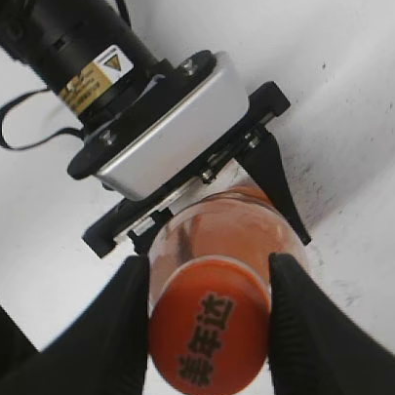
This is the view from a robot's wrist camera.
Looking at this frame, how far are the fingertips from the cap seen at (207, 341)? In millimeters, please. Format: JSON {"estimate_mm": 22}
